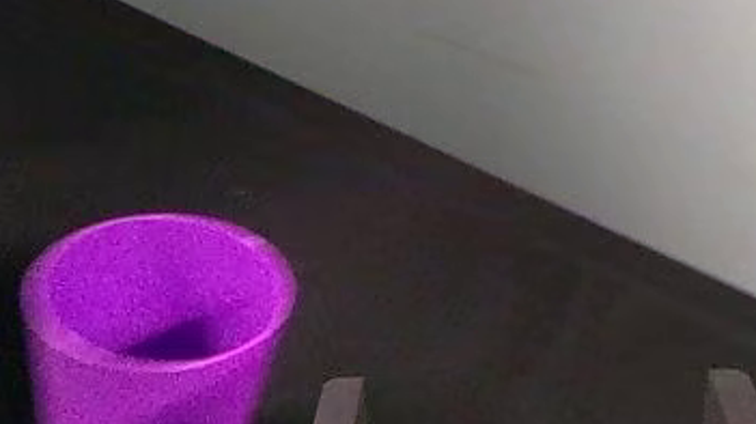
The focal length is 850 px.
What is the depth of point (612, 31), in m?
0.759
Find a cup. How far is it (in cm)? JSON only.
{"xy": [156, 313], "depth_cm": 25.8}
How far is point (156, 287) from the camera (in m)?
0.254
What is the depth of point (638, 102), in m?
0.769
